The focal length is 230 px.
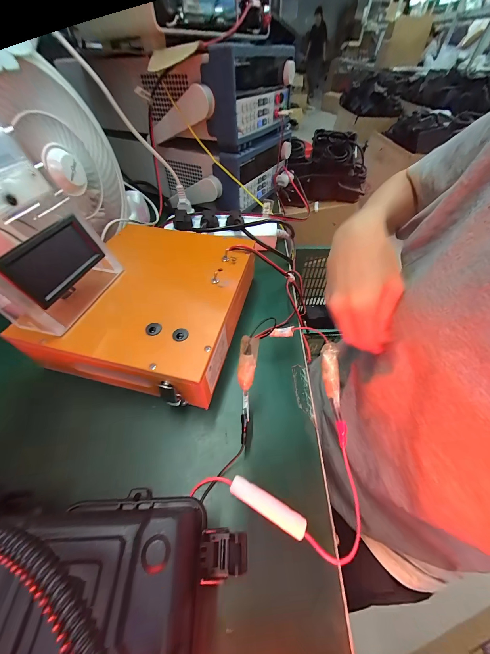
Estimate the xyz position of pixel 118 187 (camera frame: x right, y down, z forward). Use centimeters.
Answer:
(-18.0, -19.8, 32.3)

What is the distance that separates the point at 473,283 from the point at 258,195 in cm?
41.7

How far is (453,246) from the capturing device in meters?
0.169

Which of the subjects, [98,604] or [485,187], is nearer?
[98,604]

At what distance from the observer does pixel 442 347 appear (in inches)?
6.70

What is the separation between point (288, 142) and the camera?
46.8 cm

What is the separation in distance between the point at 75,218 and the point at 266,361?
8.78 inches

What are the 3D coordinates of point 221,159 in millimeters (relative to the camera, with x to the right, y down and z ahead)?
(-37, -270, 368)

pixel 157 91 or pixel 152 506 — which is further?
pixel 157 91

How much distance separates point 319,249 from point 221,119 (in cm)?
71.6

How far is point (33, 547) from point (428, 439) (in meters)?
0.262

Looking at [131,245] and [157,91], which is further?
[157,91]

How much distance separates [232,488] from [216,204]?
434 millimetres

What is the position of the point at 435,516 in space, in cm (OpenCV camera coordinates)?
(17.4, 17.3, 20.8)

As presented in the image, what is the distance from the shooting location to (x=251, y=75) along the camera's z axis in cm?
33.6

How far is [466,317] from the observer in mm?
157

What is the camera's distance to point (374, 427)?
26.4 cm

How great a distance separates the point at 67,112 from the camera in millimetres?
251

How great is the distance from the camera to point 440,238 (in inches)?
7.89

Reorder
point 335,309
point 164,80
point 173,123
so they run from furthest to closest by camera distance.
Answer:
point 173,123, point 164,80, point 335,309

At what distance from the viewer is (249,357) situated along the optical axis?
17.9 cm

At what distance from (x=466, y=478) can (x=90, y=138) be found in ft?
1.658

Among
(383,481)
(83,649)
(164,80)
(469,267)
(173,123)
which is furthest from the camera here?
(173,123)
